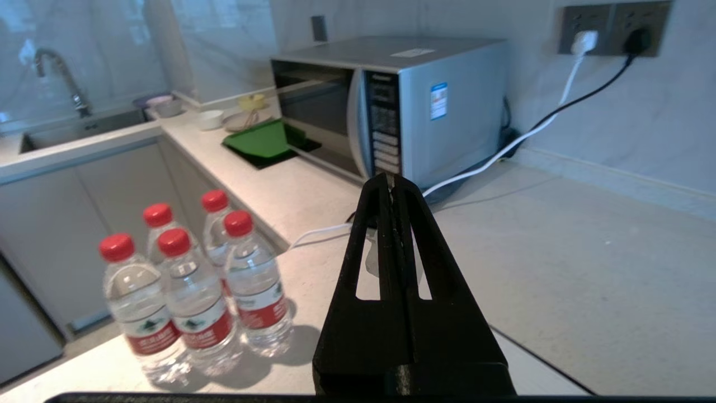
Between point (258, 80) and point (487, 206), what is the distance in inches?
45.69

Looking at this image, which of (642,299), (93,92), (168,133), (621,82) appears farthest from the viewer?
(93,92)

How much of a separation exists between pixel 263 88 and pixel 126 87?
2.146 ft

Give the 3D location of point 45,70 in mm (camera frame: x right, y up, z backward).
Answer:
(-1249, 547, -1447)

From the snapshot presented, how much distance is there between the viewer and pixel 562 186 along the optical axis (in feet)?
2.478

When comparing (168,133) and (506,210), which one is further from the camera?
(168,133)

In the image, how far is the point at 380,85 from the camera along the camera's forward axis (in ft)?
2.102

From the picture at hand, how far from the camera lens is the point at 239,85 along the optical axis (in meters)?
1.470

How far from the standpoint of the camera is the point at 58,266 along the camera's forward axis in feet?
4.192

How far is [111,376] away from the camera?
1.556 feet

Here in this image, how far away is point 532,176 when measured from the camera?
79.8cm

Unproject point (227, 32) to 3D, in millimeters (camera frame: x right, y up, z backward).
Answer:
(-497, 663, -1380)

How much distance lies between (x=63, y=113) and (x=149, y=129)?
0.530 m

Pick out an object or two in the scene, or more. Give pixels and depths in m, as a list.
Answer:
- counter (559, 268): 0.565 m
- microwave (391, 106): 0.640 m

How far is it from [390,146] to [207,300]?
419 mm

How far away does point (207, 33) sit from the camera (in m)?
1.338

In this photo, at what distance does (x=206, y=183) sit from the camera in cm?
112.1
